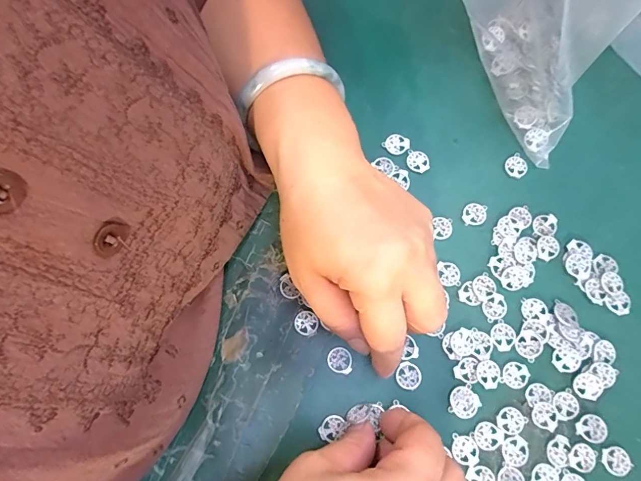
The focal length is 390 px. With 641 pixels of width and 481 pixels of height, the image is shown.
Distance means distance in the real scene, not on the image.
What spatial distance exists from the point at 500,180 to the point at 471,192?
0.076 ft

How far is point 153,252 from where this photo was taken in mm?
170

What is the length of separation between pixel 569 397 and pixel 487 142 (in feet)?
0.554

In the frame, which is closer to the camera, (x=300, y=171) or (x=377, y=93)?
(x=300, y=171)

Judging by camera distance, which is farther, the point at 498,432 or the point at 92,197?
the point at 498,432

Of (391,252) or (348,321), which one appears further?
(348,321)

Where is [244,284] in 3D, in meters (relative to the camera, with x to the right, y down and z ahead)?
(-0.048, 0.028, 0.249)

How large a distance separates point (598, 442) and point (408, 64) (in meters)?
0.270

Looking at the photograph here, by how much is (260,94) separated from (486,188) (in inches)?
6.30

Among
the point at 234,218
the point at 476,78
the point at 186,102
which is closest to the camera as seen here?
the point at 186,102

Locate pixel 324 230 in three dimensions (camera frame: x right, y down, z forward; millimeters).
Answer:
(2, -5, 185)

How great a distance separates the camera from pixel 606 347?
23.8 centimetres

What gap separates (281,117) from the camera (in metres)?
0.207

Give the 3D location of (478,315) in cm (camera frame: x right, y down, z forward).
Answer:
(9.9, 4.6, 24.6)

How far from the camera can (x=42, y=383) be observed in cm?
14.0

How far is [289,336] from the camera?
0.797ft

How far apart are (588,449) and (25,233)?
296 millimetres

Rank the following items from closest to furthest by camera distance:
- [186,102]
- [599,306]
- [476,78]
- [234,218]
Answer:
1. [186,102]
2. [234,218]
3. [599,306]
4. [476,78]

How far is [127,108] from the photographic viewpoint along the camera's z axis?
14.7 centimetres

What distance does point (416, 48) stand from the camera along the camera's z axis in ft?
0.954

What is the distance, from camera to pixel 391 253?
179 mm

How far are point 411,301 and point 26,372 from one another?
15.8cm

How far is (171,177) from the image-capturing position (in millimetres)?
164
